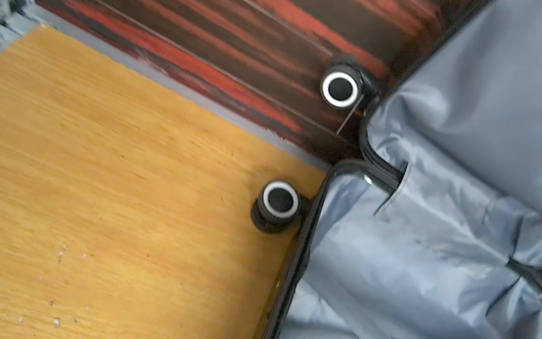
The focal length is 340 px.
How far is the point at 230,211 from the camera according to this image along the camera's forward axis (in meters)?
0.47

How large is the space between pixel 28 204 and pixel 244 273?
229 millimetres

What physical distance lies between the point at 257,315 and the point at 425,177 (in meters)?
0.27

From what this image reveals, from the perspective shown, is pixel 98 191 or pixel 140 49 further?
pixel 140 49

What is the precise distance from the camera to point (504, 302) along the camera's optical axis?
428mm

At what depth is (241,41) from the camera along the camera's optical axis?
0.49 meters

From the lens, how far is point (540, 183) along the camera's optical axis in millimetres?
372

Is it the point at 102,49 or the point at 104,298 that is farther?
the point at 102,49

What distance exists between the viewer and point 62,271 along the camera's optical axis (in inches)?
14.81

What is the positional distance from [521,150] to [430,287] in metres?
0.20

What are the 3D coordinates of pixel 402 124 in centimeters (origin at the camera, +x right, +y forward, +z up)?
(16.9, 41.8, 5.4)

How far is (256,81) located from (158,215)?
0.736ft

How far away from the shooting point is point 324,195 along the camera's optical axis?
0.39m

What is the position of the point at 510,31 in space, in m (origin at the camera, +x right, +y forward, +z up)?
(0.236, 0.310, 0.129)

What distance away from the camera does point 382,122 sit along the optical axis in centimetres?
42.0

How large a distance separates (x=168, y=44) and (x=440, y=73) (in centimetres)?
37.4

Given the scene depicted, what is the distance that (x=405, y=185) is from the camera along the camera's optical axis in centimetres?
42.1

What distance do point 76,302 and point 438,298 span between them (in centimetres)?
42.2

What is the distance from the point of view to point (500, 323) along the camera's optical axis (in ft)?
1.40

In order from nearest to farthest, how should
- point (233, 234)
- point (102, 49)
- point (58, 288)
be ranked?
point (58, 288), point (233, 234), point (102, 49)

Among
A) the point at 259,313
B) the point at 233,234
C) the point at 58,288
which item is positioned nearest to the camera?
the point at 58,288

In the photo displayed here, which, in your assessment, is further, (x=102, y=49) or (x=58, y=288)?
(x=102, y=49)

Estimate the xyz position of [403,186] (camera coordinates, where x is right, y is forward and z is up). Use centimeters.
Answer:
(17.3, 42.1, -2.0)
